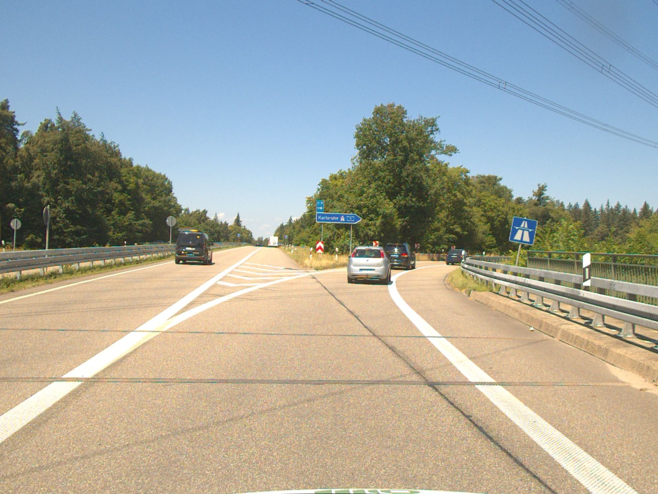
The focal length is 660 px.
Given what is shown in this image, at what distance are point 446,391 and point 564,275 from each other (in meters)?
7.75

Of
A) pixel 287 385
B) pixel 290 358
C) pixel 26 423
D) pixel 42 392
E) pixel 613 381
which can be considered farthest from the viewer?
pixel 290 358

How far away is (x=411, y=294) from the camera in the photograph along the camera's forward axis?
20891mm

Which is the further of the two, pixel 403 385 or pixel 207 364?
pixel 207 364

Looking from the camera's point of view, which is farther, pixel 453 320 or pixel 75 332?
pixel 453 320

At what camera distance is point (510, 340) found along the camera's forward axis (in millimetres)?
11164

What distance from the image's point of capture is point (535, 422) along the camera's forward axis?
230 inches

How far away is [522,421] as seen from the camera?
19.6 feet

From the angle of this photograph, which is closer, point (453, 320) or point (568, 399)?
point (568, 399)

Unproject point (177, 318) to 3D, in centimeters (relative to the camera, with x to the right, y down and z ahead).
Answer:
(-299, 132, 1306)

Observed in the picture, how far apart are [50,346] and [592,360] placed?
7.60 meters

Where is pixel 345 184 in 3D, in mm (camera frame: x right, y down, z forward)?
(1824, -6788, 75234)

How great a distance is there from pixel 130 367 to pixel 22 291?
11583 millimetres

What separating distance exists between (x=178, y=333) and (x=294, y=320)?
2.84 metres

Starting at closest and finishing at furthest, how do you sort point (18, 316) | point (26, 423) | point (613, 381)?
point (26, 423) < point (613, 381) < point (18, 316)

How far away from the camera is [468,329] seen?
41.1ft

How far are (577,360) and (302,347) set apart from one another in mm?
3925

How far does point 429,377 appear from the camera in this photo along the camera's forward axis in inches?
310

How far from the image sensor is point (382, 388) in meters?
7.18

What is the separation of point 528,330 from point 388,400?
6.73 metres

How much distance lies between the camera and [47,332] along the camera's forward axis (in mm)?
10697

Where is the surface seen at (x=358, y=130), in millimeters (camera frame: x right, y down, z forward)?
(3445, -12839, 76658)

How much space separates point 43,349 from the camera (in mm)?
9149
